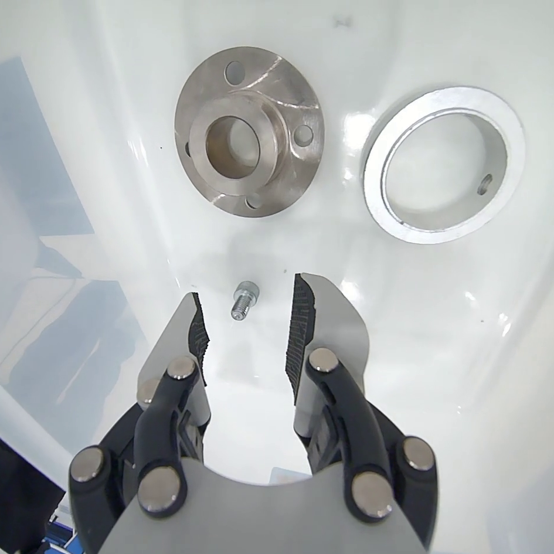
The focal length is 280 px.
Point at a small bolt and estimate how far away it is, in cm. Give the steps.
Pixel: (240, 298)
Opposite edges: (234, 319), (252, 282)
Span in the image = √((252 − 234)² + (319 − 282)²) = 41 px
Physical span ≈ 2.2 cm
Depth = focal length × physical span / span in the image = 280 × 2.2 / 41 = 15.0 cm
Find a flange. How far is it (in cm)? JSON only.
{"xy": [284, 112], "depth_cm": 8.8}
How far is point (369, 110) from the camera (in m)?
0.093
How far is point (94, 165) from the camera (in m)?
0.129
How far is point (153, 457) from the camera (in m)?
0.063
